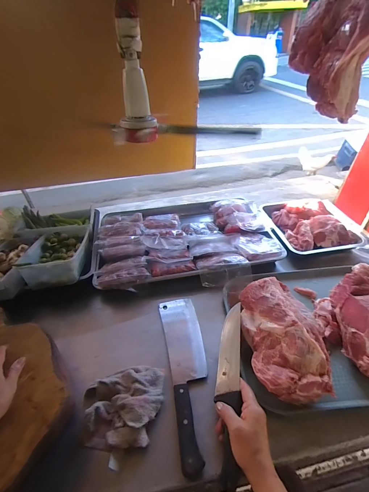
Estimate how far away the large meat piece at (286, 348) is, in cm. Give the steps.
Edge pixels: (266, 277), (303, 404)
True size ≈ 28.7 cm
Size in pixels = √((303 - 266)² + (404 - 277)²) = 132 px
Focal length ≈ 240 px
Depth = focal length · true size / size in pixels = 240 · 28.7 / 132 = 52.2 cm
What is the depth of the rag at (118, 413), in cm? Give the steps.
Edge pixels: (127, 368), (127, 449)
True size ≈ 15.6 cm
Size in pixels = 449 - 368 = 81 px
Depth = focal length · true size / size in pixels = 240 · 15.6 / 81 = 46.2 cm
